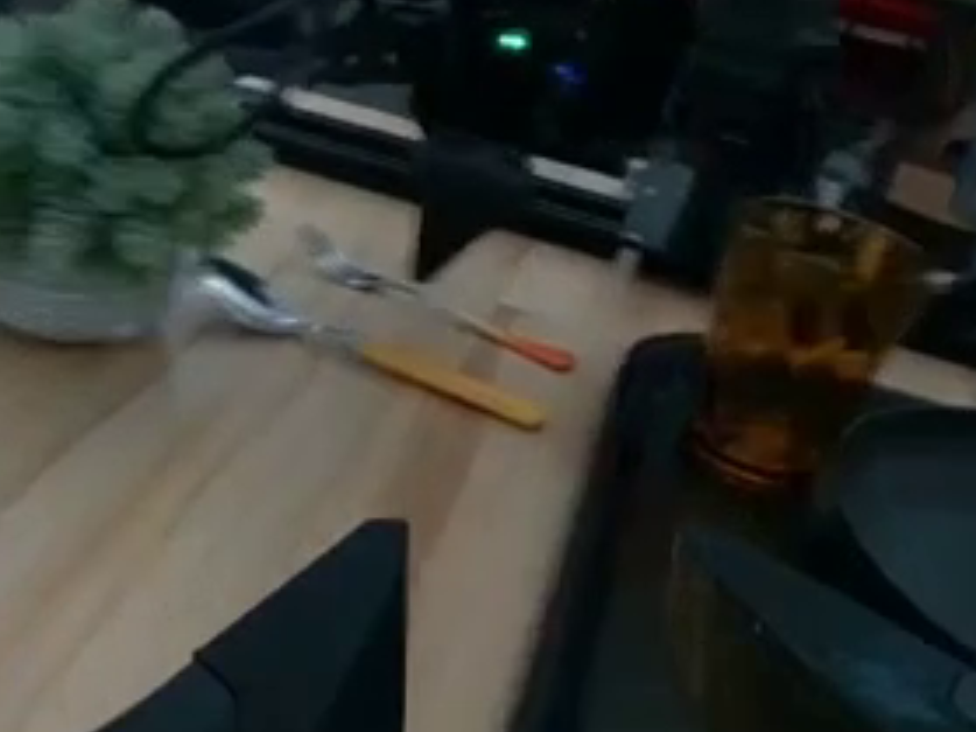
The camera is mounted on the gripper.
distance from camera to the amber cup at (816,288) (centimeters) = 47
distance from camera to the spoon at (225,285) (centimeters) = 55
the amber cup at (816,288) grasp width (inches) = 3
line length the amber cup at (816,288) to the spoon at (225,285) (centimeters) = 27
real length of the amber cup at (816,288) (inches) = 5
